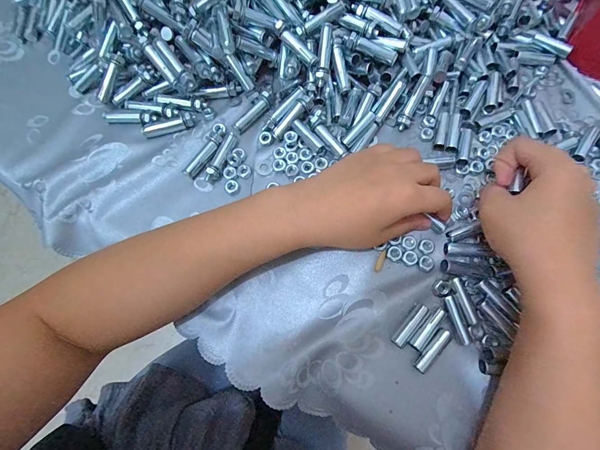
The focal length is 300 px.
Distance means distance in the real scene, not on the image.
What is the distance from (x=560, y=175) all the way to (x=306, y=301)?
0.662 feet

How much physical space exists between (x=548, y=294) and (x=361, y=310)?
0.409 feet

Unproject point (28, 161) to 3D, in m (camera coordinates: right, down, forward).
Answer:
(-0.267, -0.062, 0.297)

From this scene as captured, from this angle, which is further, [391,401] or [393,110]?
[393,110]

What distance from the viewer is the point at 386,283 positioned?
0.260 m

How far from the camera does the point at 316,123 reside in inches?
11.67

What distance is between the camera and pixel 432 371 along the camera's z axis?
241 mm

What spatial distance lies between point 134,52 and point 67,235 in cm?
18.9

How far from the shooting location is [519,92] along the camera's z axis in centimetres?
31.5

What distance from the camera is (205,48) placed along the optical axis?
302mm

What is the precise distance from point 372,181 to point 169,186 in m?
0.192

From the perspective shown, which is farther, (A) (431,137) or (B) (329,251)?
(A) (431,137)

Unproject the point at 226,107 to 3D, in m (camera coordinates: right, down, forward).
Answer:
(-0.078, -0.124, 0.318)

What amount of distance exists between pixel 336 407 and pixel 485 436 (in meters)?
0.105

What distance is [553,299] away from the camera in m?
0.190

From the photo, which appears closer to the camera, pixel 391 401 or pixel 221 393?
pixel 391 401

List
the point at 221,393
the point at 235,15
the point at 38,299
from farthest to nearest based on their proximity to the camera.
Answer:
1. the point at 221,393
2. the point at 235,15
3. the point at 38,299

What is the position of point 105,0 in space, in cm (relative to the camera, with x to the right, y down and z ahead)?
(-18.6, -21.4, 28.9)

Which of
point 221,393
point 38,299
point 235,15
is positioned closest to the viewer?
point 38,299

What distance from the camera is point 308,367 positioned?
0.240 m

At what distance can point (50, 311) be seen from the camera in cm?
21.1

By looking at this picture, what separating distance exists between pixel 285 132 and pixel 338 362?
21.4 cm

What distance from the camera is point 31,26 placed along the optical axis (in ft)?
1.150
